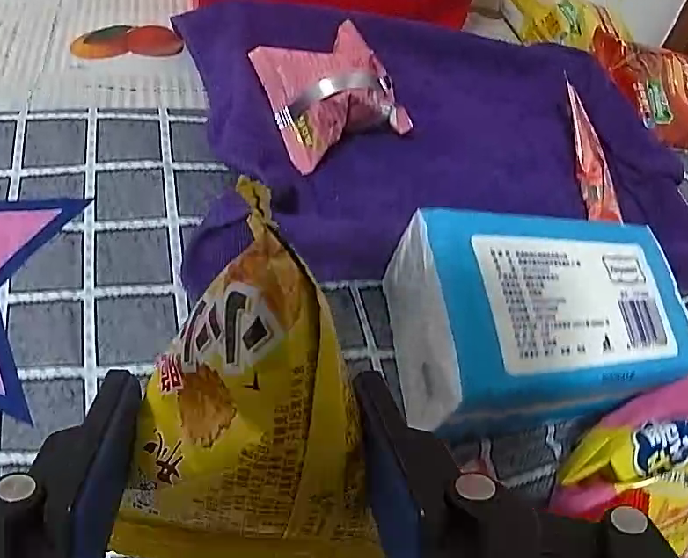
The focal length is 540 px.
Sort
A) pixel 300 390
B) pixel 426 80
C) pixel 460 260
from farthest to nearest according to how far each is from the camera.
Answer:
pixel 426 80 > pixel 460 260 > pixel 300 390

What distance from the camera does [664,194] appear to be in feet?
1.20

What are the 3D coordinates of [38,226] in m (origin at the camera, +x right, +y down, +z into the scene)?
(-0.150, -0.025, 0.237)

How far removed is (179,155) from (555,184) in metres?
0.26

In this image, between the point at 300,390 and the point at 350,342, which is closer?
the point at 300,390

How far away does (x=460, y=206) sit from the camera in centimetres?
32.0

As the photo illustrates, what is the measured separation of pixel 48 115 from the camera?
269 millimetres

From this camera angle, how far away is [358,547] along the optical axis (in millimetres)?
111

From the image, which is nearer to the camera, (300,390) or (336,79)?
(300,390)

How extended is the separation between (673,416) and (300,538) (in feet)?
0.66

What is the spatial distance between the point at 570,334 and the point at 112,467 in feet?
0.62

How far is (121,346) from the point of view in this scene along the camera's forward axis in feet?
0.72

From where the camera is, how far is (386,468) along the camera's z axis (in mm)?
93

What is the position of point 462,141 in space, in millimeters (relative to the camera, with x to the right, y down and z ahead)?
(83, -93, 358)

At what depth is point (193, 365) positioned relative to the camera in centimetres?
10.3

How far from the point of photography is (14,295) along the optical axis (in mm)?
215

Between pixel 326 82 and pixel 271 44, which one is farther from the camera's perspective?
pixel 271 44

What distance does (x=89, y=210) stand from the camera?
0.25 meters

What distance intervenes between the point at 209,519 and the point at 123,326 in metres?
0.15

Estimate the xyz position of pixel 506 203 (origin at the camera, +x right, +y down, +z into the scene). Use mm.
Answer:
(105, -46, 334)

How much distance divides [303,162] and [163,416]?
0.713 feet

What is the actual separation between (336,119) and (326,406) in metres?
0.23

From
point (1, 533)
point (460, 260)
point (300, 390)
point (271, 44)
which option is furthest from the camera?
point (271, 44)
